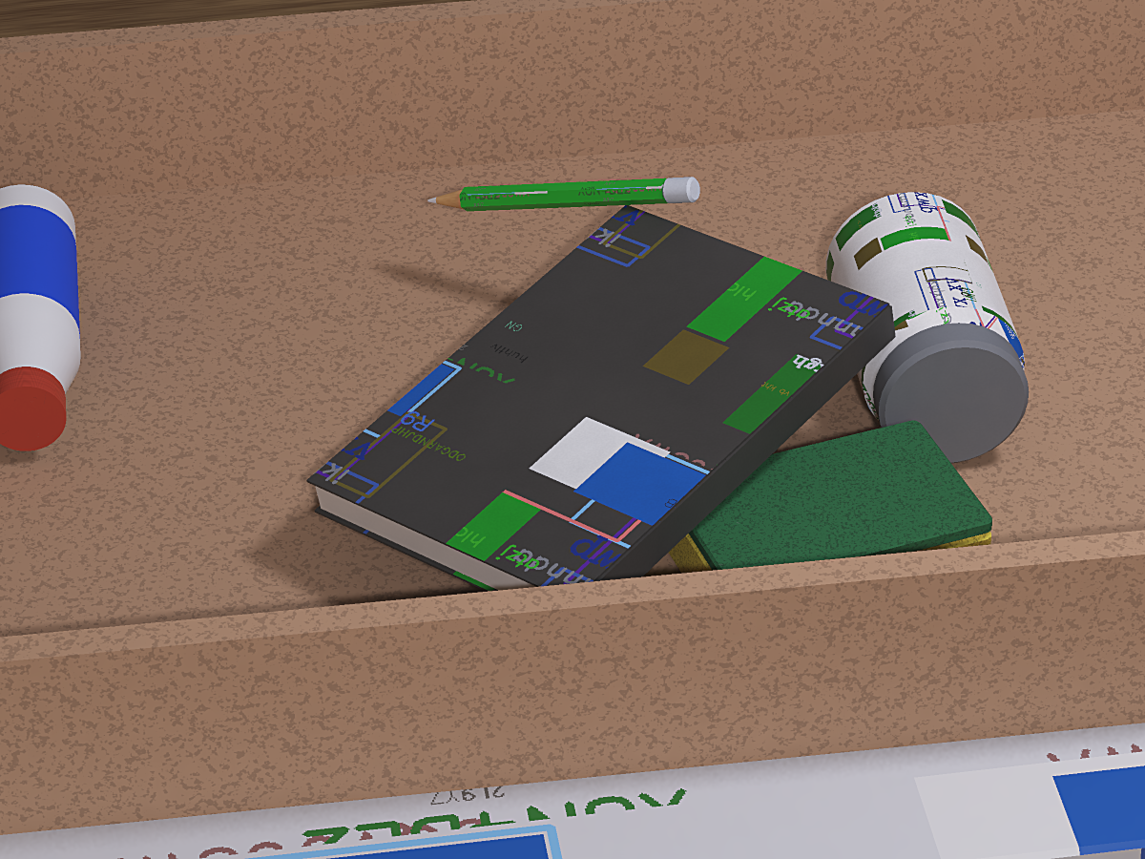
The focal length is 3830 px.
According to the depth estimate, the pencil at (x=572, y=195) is 1.49 m from the camera.
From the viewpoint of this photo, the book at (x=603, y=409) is 1.39 m away.
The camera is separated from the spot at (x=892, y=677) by 1.30 m.
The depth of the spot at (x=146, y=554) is 1.41 m.
